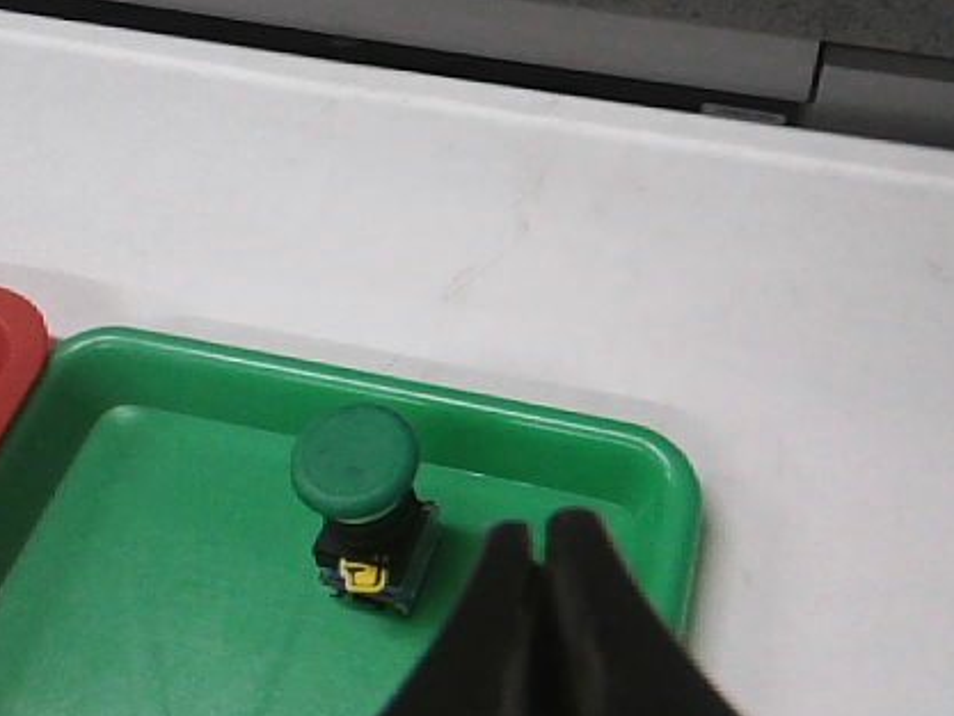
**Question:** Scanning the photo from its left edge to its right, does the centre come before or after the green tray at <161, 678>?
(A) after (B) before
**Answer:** A

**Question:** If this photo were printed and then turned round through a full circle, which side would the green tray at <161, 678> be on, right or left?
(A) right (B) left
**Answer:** B

